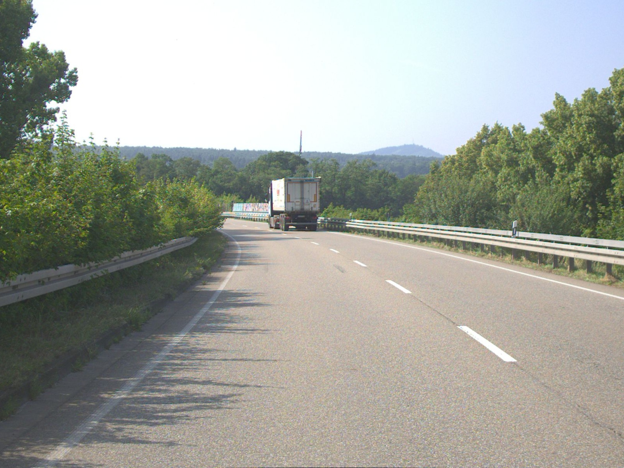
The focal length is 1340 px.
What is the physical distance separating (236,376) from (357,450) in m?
4.01

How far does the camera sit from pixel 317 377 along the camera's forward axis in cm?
1229

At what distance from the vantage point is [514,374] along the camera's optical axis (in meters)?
12.4

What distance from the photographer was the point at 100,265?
18.3 metres

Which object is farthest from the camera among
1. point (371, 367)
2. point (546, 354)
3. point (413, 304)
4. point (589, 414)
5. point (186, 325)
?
point (413, 304)

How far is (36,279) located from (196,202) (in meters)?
26.1

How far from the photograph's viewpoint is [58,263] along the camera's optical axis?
607 inches

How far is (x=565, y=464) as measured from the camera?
8131mm

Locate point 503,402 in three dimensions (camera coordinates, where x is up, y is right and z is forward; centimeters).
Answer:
(-133, 152, 1062)

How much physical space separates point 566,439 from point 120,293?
13.2 meters

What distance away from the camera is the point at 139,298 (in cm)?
2035

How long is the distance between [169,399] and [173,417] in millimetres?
977

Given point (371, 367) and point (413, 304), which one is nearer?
point (371, 367)

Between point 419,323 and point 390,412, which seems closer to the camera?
point 390,412

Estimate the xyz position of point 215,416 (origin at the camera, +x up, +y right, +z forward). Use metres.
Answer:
(-1.36, -0.73, 10.04)

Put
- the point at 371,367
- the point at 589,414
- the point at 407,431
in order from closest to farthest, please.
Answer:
the point at 407,431 < the point at 589,414 < the point at 371,367

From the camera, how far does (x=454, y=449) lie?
28.0 feet

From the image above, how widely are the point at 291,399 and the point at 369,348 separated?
405 cm

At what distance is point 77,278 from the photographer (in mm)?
17613

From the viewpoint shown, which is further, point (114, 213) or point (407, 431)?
point (114, 213)

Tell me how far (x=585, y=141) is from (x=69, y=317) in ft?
161

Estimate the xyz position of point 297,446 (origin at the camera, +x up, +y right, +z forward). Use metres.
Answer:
(-1.38, -0.09, 8.76)

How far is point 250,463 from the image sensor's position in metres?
8.15
